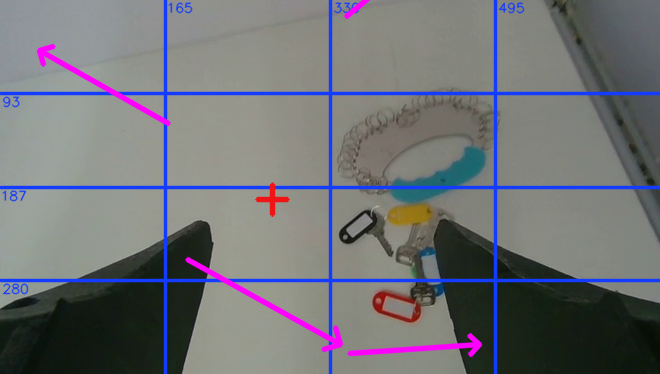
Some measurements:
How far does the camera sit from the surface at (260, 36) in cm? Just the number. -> 62.4
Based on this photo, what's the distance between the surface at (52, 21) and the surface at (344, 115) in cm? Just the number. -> 52.1
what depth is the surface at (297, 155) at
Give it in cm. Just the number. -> 49.4
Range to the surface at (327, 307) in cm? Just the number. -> 39.4
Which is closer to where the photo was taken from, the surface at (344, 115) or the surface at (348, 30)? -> surface at (344, 115)
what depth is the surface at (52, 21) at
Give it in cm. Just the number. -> 61.4
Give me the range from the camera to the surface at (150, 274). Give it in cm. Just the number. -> 9.6
